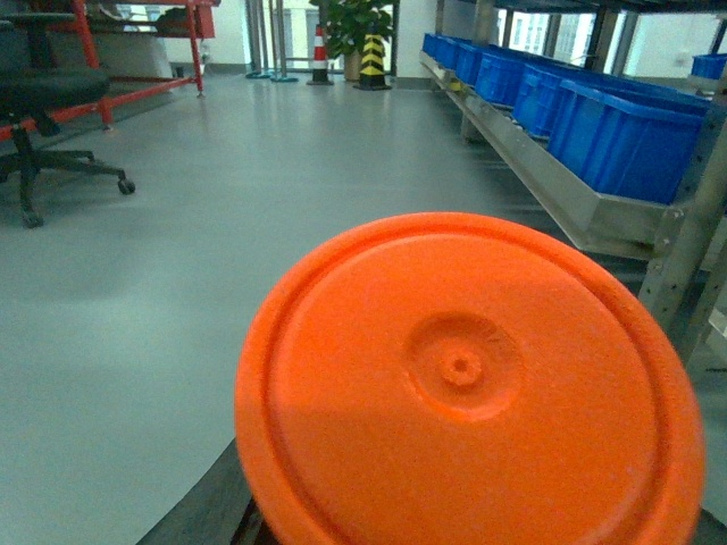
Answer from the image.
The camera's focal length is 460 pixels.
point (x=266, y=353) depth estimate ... 6.9 cm
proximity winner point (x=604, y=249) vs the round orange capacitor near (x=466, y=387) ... The round orange capacitor near (x=466, y=387)
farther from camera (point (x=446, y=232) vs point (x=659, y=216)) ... Point (x=659, y=216)
